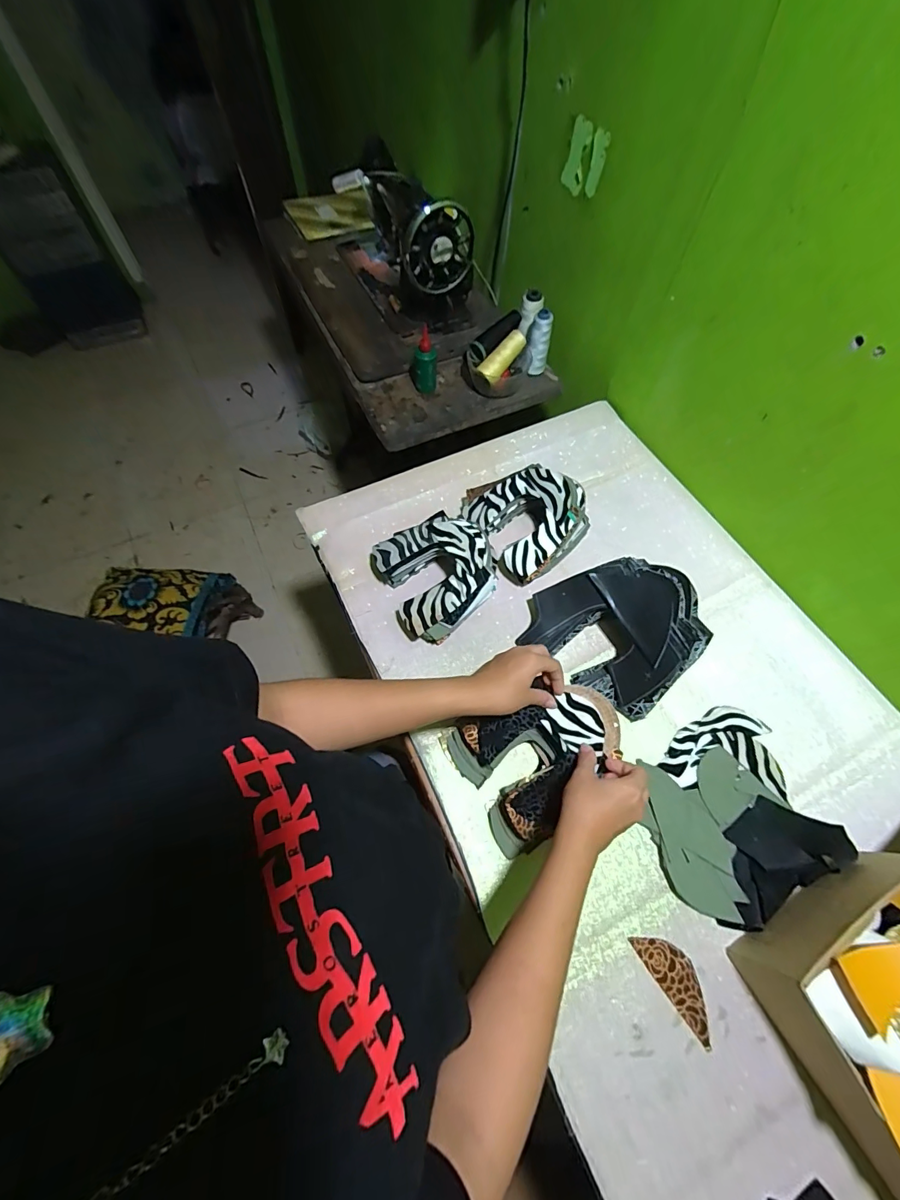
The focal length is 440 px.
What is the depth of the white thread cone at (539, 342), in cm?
84.6
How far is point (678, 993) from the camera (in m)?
0.454
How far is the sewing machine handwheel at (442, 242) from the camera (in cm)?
77.7
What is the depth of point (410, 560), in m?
0.591
